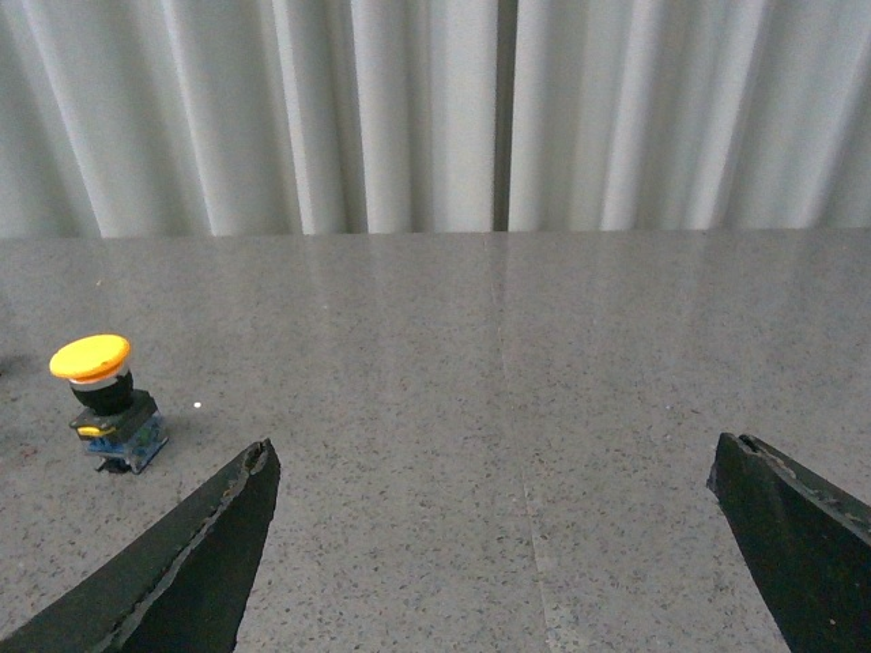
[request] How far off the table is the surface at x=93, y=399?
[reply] 5.4 cm
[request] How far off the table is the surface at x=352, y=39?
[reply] 21.3 cm
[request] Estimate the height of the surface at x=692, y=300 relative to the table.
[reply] 0.0 cm
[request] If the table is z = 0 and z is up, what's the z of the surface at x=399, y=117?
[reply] 13.1 cm
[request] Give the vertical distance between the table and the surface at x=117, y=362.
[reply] 7.3 cm
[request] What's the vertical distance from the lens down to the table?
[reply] 23.3 cm
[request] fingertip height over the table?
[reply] 16.2 cm
